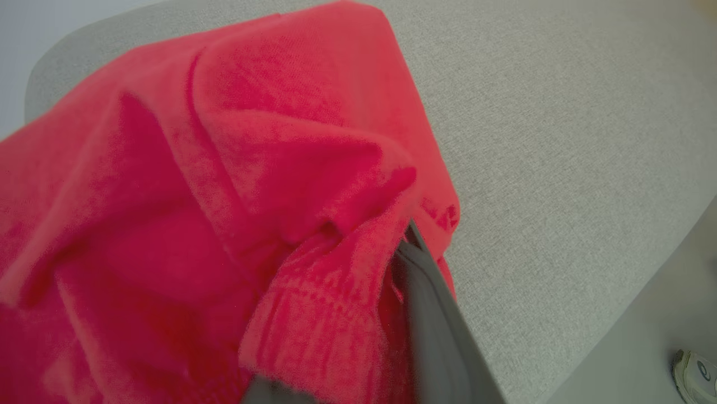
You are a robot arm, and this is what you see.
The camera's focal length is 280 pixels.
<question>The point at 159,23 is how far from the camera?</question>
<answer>About 15.9 centimeters</answer>
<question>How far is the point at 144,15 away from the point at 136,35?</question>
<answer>About 1.4 centimeters</answer>
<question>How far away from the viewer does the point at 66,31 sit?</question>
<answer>About 15.8 centimeters</answer>
